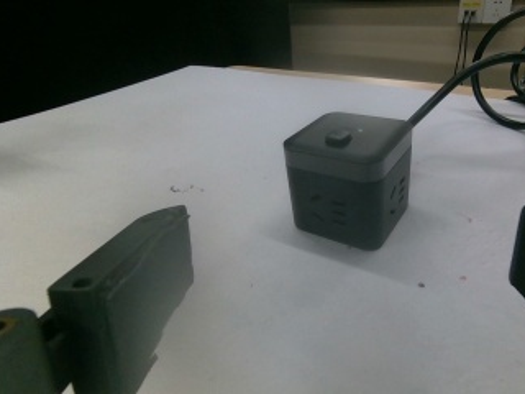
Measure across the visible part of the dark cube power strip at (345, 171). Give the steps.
True span: about 7.8 cm
Edge pixels: (341, 242), (350, 114)
Span in the image = sqrt((350 - 341)^2 + (242 - 114)^2) = 128 px
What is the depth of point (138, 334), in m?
0.070
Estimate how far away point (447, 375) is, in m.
0.139
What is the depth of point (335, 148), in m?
0.186
